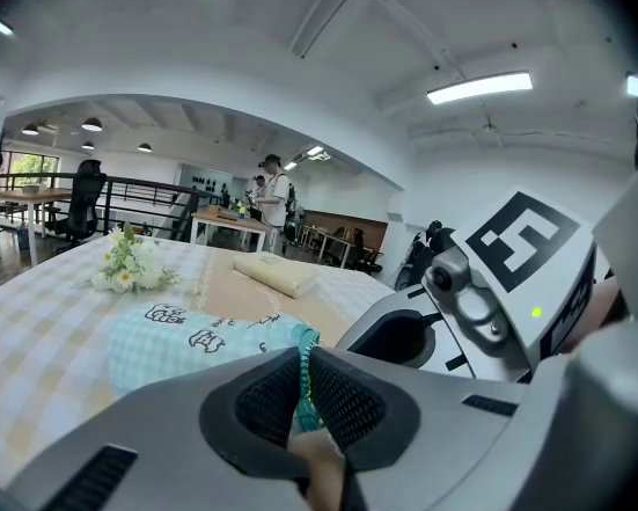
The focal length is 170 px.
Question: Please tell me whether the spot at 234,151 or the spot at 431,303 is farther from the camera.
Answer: The spot at 234,151, I'd say.

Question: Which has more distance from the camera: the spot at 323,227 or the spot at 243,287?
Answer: Looks like the spot at 323,227.

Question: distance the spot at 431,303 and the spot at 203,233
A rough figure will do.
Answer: Roughly 3.3 meters.

